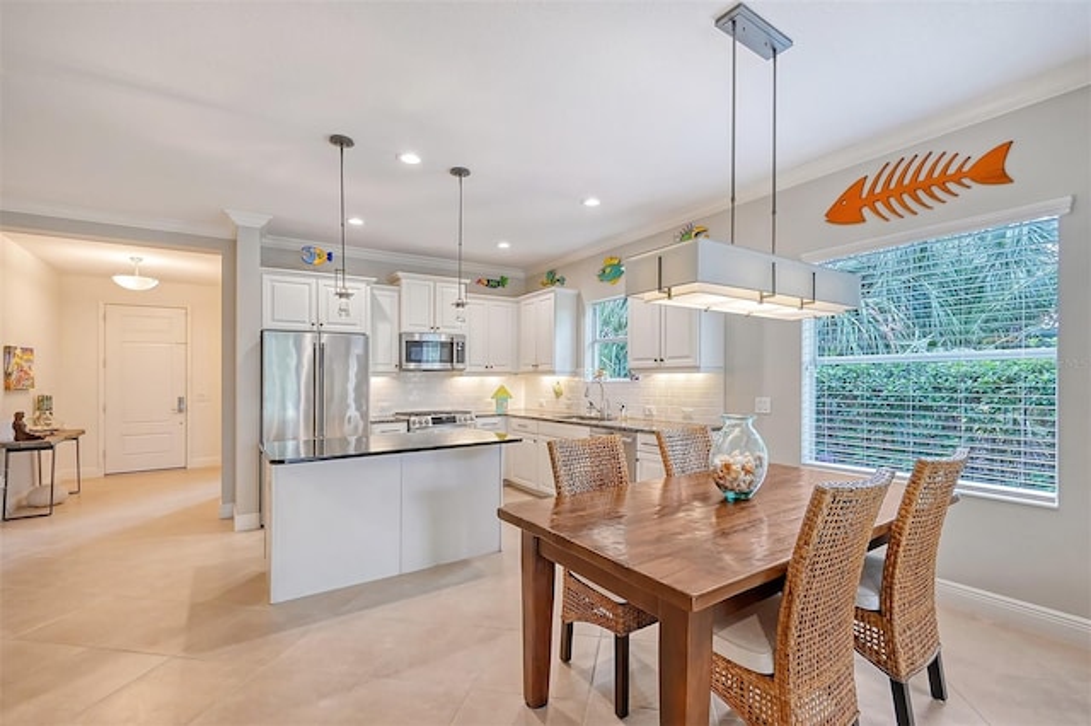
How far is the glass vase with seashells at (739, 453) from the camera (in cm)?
220.3
